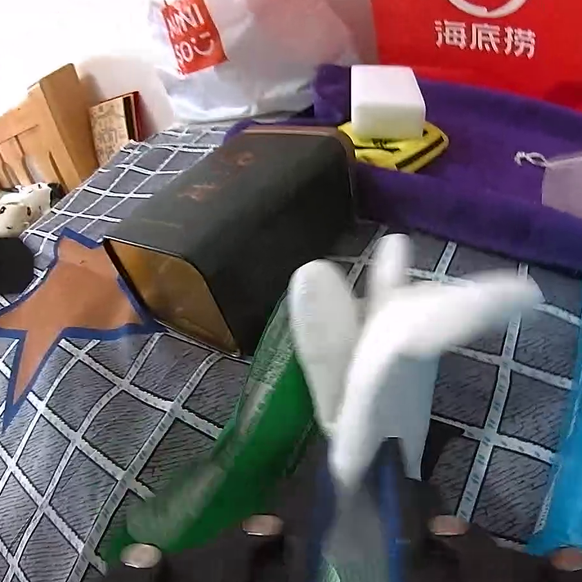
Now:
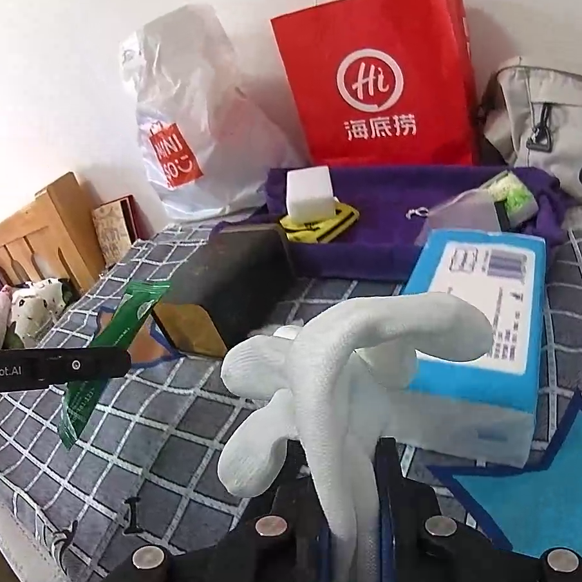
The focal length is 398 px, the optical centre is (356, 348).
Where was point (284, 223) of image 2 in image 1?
[347, 132]
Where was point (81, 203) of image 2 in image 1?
[78, 100]
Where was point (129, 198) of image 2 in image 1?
[134, 94]
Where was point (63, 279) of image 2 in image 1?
[53, 183]
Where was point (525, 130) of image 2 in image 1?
out of view
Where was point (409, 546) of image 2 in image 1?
on the gripper
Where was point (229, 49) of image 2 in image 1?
out of view
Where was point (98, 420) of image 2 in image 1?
[28, 423]
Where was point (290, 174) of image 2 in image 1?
[358, 70]
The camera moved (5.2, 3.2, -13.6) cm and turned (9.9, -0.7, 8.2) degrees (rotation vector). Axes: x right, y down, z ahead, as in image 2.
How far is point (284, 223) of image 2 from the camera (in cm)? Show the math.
Same point in image 1: (347, 132)
Lens distortion: too large to triangulate
Depth ≈ 41.3 cm
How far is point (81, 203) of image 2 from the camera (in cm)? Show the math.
Same point in image 1: (78, 100)
Lens distortion: too large to triangulate
Depth ≈ 80.1 cm
